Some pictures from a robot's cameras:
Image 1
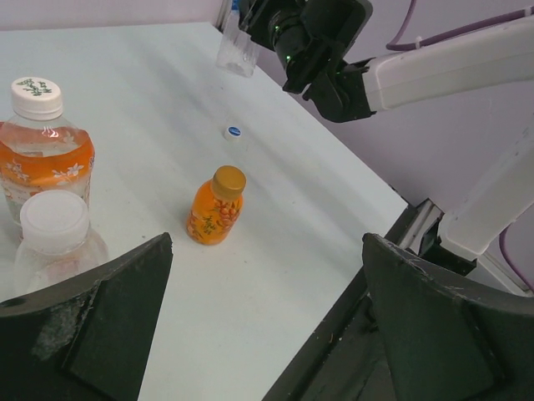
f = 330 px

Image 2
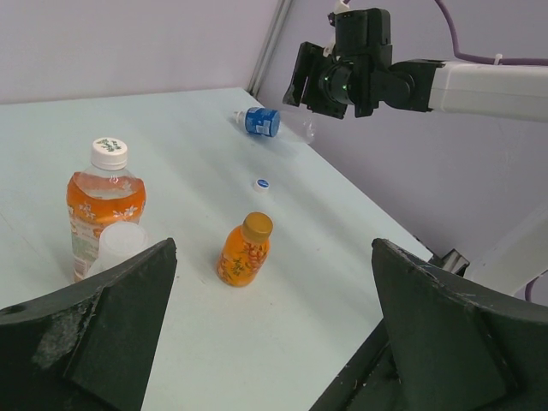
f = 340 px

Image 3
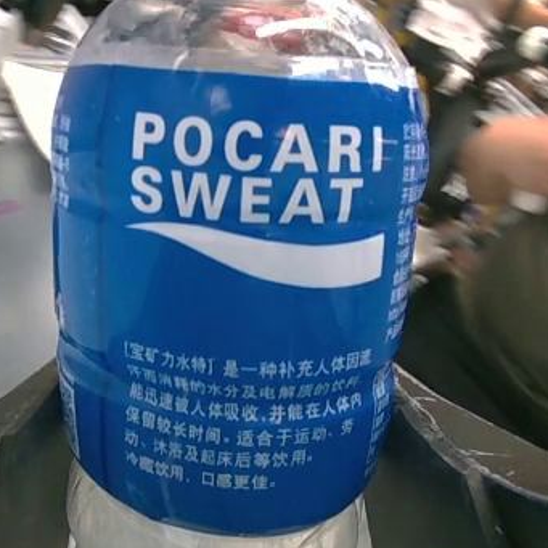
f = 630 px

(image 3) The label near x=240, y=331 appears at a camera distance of 9cm.
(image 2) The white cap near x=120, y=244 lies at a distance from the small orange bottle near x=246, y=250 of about 24cm.
